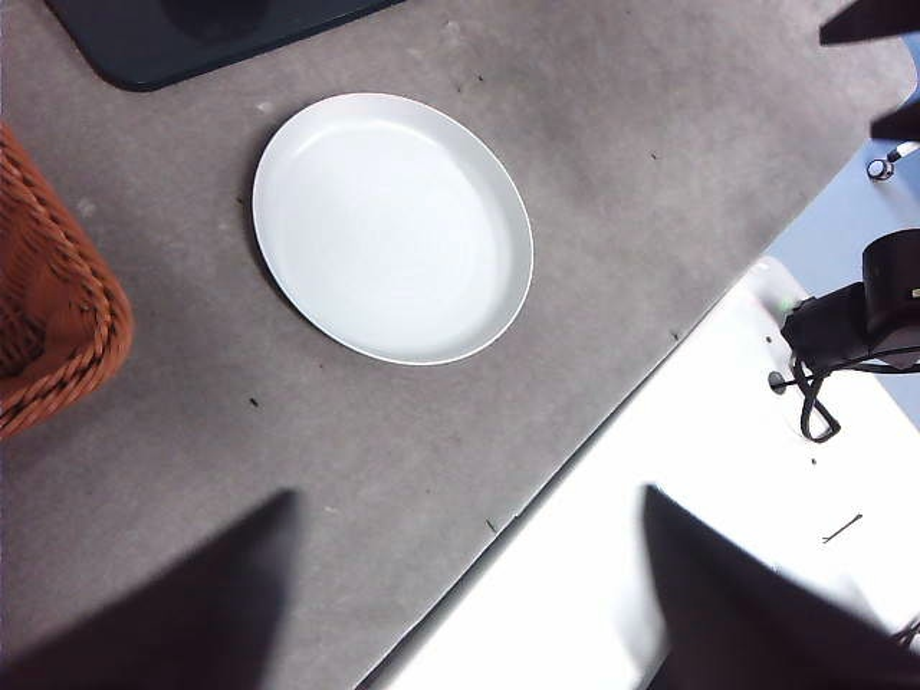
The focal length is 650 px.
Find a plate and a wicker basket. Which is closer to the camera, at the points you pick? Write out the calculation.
Plate: at (391, 216), depth ≈ 42.9 cm
Wicker basket: at (65, 312), depth ≈ 29.5 cm
Depths: 29.5 < 42.9
Closer to the camera: wicker basket
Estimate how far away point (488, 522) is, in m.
0.400
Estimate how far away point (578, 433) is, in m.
0.448
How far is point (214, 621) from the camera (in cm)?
8.6
